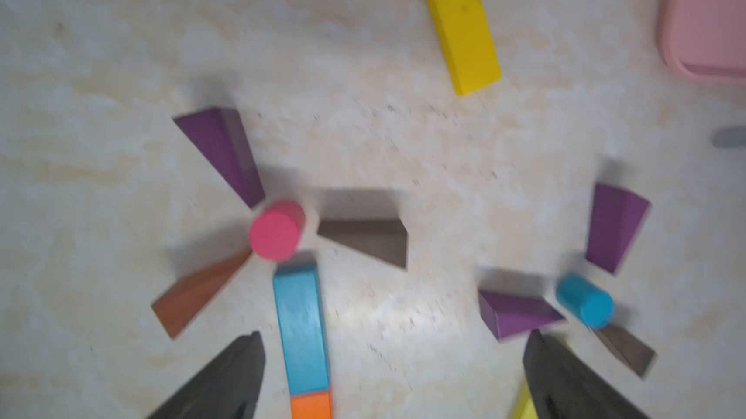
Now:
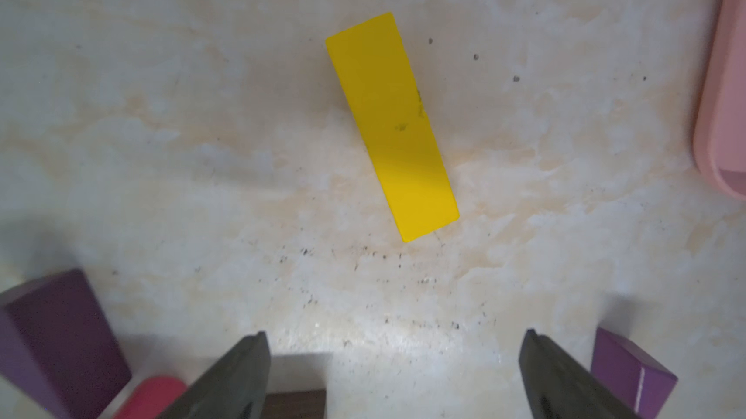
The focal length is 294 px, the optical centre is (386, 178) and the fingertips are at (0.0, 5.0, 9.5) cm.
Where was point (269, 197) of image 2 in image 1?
[368, 64]
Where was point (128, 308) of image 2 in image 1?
[266, 143]
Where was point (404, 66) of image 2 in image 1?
out of view
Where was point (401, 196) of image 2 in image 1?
[462, 57]
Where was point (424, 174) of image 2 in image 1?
[479, 43]
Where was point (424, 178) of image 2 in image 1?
[479, 46]
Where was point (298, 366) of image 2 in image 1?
[381, 199]
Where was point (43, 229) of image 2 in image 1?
[215, 79]
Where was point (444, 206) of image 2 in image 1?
[491, 66]
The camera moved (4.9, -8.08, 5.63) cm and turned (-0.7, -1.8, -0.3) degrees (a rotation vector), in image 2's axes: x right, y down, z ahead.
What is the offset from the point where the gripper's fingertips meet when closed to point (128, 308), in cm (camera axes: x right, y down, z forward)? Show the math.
Same point in image 1: (266, 143)
Lens distortion: small
Without the rotation = (266, 143) rotated by (0.7, 1.8, 0.3) degrees = (277, 139)
Parallax in y = 139 - 308 = -169 px
Pixels from centre = 139 - 178 = -39 px
Depth = (focal length * move down - pixels from centre * move ahead) / parallax = (294 * (-8.08) - (-39) * 5.63) / (-169) = (-2375.52 - (-219.57)) / (-169) = -2155.95 / (-169) = 12.8 cm
Right of the camera ≈ -11.3 cm
Down from the camera ≈ 5.3 cm
From the fingertips = (right, down, depth) - fingertips = (-11.3, 5.3, 12.8) - (0.0, 5.0, 9.5) = (-11.3, 0.3, 3.3) cm
Would closing now pinch that exact spot? no
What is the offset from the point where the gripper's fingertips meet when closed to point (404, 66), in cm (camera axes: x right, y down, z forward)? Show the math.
Same point in image 1: out of view, so can't triangulate
Depth ≈ 11.7 cm
Right of the camera ≈ 0.7 cm
Down from the camera ≈ -4.2 cm
From the fingertips = (right, down, depth) - fingertips = (0.7, -4.2, 11.7) - (0.0, 5.0, 9.5) = (0.7, -9.2, 2.2) cm
Would closing now pinch that exact spot? no
